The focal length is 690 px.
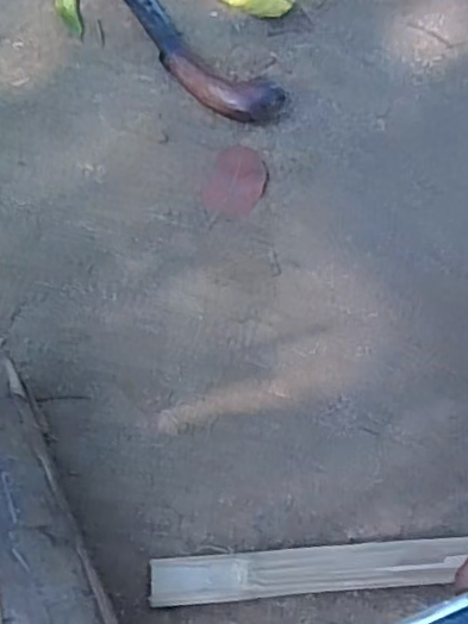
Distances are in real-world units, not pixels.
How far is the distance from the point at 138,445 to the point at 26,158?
1.104 feet

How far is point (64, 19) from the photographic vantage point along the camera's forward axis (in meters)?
0.830

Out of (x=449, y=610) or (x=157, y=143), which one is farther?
(x=157, y=143)

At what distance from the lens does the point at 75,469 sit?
0.541 m

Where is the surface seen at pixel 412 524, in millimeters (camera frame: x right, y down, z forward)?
(137, 165, 527)

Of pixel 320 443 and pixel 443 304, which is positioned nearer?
pixel 320 443

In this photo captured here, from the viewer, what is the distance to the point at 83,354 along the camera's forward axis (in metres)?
0.602

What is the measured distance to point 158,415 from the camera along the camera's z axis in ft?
1.888

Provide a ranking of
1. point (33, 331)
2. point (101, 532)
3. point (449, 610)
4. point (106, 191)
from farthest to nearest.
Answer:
point (106, 191) > point (33, 331) > point (101, 532) > point (449, 610)

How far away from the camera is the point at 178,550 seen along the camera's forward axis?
1.700 feet

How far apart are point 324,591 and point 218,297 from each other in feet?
0.889

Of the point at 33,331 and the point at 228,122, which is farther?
the point at 228,122

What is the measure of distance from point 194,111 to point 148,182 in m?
0.104

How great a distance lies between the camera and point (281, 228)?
2.216 ft

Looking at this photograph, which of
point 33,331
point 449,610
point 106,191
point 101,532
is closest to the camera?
point 449,610

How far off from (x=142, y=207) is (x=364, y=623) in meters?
0.421

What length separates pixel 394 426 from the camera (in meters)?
0.569

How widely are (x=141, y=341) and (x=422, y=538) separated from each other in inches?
11.24

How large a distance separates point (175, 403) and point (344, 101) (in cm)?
39.5

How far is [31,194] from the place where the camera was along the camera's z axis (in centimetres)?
68.6

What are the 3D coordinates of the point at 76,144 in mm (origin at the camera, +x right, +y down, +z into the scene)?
(-162, -170, 713)

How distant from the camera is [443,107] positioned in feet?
2.492

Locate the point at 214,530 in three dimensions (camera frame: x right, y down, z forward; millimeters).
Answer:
(-15, 171, 529)
